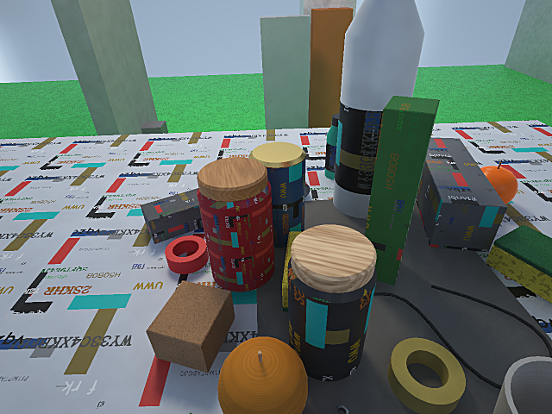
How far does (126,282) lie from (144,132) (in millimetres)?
1819

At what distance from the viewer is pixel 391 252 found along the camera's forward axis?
1.128 ft

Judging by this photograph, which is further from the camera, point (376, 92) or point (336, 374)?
point (376, 92)

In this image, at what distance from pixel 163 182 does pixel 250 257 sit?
1.050 ft

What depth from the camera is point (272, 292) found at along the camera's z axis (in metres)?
0.363

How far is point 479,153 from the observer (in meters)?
0.639

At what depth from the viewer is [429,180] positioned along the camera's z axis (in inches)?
17.29

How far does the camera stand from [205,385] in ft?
0.921

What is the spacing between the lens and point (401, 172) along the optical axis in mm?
295

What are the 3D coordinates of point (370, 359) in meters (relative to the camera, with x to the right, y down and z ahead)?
(0.085, 0.136, 0.295)

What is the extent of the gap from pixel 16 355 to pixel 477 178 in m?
0.544

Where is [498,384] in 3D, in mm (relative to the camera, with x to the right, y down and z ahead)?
(182, 146, 270)

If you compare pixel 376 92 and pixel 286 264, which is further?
pixel 376 92

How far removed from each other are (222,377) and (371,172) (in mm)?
305

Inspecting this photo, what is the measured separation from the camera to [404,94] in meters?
0.383

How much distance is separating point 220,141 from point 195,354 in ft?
1.762

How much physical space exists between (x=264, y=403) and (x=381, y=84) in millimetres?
333

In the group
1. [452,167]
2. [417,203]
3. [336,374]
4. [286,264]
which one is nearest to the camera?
[336,374]

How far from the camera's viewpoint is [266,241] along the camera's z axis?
34.0 cm

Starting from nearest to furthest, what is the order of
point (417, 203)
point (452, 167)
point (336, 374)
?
point (336, 374), point (452, 167), point (417, 203)

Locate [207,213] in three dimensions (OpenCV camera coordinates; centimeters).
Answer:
(-6.5, 0.6, 31.0)

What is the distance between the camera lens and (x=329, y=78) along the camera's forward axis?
2246 millimetres
